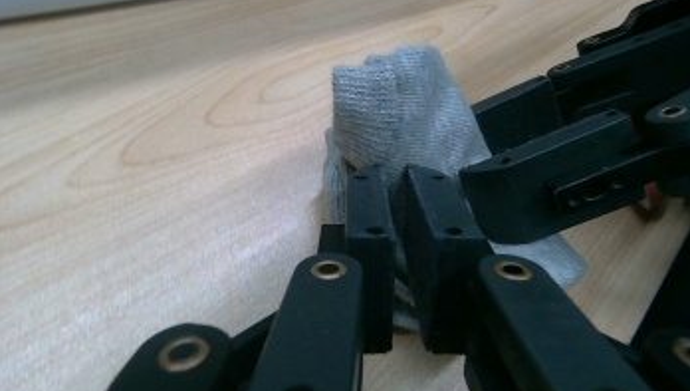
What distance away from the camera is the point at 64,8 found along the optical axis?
16.0cm

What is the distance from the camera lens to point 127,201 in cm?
12.4

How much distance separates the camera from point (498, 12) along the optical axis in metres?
0.229

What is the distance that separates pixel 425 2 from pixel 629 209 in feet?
0.456

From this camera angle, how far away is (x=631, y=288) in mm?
138

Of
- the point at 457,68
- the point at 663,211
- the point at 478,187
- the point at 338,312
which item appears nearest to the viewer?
the point at 338,312

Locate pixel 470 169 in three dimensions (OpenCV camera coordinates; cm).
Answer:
(2.9, -0.6, 9.7)

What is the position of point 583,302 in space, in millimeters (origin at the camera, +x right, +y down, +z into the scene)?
(73, 33, 131)

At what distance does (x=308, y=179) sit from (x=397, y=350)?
0.059 metres

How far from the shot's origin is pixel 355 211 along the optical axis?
0.082 metres

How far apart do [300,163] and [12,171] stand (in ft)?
0.269

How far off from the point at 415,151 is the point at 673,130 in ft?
0.190

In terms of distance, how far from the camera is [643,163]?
0.098 metres

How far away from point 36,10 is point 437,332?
0.176 m

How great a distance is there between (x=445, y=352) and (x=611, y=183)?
5.9 cm

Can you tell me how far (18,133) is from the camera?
5.12 inches

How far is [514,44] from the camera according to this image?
213mm

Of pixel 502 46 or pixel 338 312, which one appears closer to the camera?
pixel 338 312

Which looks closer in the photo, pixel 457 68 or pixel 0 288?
pixel 0 288

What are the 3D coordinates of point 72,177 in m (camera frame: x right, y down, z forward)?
(-0.079, -0.005, 0.125)

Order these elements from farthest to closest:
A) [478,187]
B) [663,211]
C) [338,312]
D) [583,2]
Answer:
[583,2] → [663,211] → [478,187] → [338,312]

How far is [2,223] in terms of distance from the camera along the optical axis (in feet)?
0.372

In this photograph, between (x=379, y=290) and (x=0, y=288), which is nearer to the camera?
(x=379, y=290)
